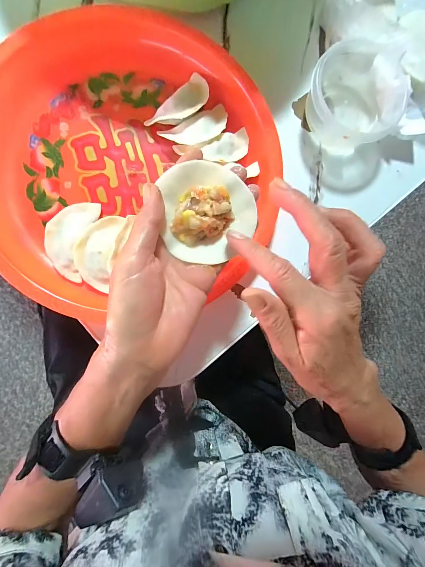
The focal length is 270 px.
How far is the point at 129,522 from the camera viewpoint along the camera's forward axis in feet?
0.62

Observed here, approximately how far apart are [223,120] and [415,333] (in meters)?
1.10

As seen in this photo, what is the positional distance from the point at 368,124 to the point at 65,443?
43.1 cm

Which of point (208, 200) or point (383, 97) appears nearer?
point (208, 200)

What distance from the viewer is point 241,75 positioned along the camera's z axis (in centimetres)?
27.8

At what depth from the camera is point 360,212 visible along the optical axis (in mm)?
314

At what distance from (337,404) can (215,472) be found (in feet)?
0.38

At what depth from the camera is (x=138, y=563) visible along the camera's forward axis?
0.545 ft

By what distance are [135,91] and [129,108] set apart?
0.062 feet

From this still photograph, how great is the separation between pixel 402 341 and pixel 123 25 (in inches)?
46.63

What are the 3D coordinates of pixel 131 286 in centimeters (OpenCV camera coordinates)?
(-5.1, 0.2, 17.0)

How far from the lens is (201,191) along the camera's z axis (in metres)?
0.20

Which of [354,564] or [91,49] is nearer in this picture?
[354,564]

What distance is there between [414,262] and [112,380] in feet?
3.93

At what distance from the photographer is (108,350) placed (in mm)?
178

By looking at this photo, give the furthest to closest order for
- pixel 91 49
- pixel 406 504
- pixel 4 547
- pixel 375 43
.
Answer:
pixel 375 43
pixel 91 49
pixel 406 504
pixel 4 547

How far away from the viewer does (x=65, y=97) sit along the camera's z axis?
0.27 metres

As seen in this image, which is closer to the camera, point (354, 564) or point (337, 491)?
point (354, 564)

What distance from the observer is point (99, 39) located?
25.8cm

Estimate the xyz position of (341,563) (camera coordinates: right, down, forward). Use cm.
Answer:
(8.1, 17.6, 17.0)

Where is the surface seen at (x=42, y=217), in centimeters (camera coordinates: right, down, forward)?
(-16.9, -6.6, 26.9)

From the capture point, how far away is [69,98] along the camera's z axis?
273 mm

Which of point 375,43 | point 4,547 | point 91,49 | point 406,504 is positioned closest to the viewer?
point 4,547
